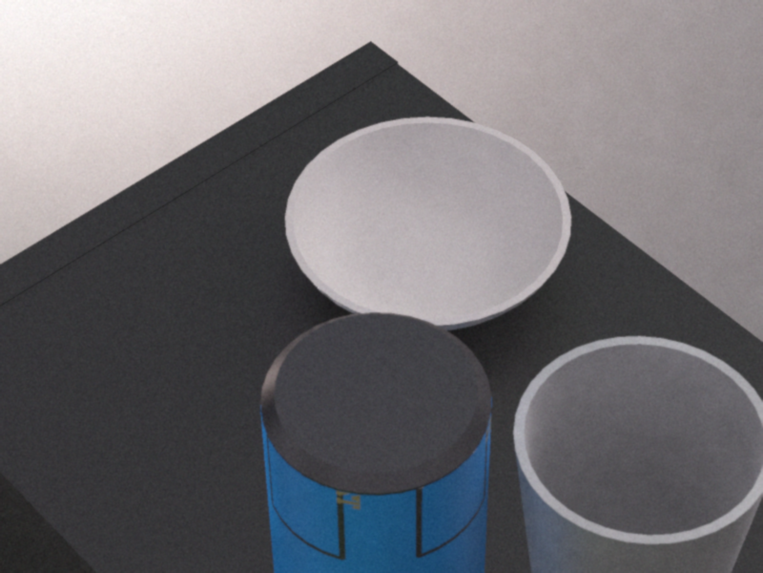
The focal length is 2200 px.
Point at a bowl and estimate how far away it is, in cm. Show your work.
Position in the image: (428, 221)
Opposite edges: (290, 196), (566, 245)
Size in pixels = sqrt((566 - 290)^2 + (245 - 196)^2) = 280 px
Actual size: about 10.4 cm
Depth = focal length * actual size / size in pixels = 2200 * 10.4 / 280 = 81.7 cm
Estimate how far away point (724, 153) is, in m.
1.32
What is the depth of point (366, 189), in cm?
83.5
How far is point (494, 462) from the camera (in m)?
0.76
